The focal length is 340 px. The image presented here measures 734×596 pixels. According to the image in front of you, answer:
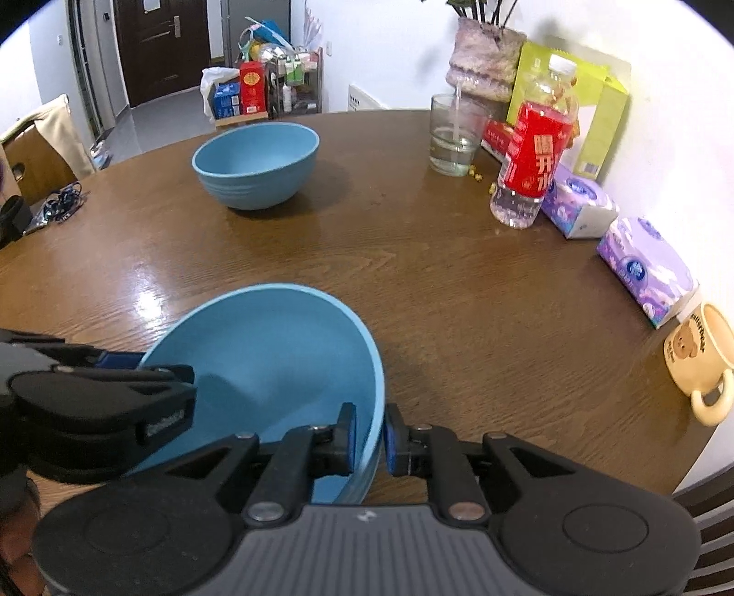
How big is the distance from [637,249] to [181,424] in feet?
1.538

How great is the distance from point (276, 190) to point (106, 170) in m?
0.464

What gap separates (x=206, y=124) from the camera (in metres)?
2.376

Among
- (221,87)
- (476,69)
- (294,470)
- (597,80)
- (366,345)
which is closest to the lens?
(294,470)

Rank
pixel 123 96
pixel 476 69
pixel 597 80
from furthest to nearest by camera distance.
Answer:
pixel 123 96
pixel 476 69
pixel 597 80

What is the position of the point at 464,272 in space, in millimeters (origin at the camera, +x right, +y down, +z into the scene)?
(97, -58, 335)

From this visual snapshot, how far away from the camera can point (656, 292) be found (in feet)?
0.976

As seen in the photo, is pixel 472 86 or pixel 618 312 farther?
pixel 472 86

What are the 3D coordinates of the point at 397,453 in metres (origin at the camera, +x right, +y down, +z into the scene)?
(0.008, 0.034, 0.089)

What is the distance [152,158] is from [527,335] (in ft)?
2.143

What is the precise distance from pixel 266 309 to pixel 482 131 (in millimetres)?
401

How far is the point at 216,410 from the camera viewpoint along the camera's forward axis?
17.9 cm

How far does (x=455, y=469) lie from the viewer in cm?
7.1

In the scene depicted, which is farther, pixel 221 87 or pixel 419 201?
pixel 221 87

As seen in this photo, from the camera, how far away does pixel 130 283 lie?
300mm

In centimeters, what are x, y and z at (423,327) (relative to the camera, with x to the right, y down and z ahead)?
(4.6, -0.2, 29.2)

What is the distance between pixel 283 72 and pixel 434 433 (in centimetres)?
205.9

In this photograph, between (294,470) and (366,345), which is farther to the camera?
(366,345)

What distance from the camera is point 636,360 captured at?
0.289m

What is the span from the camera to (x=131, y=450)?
0.259 feet

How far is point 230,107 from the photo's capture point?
147.9cm

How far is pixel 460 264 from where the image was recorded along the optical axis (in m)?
0.342

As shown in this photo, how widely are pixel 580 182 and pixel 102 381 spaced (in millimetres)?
519
